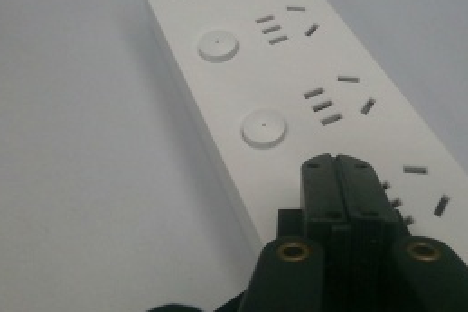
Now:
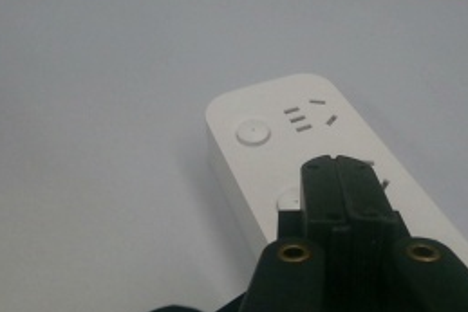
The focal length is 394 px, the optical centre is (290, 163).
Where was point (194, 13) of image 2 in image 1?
out of view
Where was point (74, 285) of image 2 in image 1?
[13, 137]
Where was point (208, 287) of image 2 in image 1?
[142, 137]
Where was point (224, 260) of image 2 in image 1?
[160, 114]
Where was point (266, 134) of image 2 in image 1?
out of view
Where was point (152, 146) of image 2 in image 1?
[94, 14]
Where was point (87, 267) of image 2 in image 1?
[25, 121]
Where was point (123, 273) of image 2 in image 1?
[60, 126]
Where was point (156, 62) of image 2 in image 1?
out of view
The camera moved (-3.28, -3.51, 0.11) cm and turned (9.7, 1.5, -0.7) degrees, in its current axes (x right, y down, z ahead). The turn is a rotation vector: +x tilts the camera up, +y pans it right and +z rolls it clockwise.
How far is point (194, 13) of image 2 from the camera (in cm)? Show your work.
In image 1: out of view, so can't triangulate
Depth ≈ 29.6 cm
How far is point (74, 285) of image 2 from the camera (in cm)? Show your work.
In image 1: (13, 137)
Lens distortion: small
Corrected for the turn = (13, 137) rotated by (-9.7, -1.5, 0.7) degrees = (-3, 200)
Parallax in y = 200 − 285 = -85 px
Pixels from centre = 200 − 163 = 37 px
Depth = (focal length × move down − pixels from centre × move ahead) / parallax = (394 × (-3.51) − 37 × 0.11) / (-85) = (-1382.94 − 4.07) / (-85) = -1387.01 / (-85) = 16.3 cm
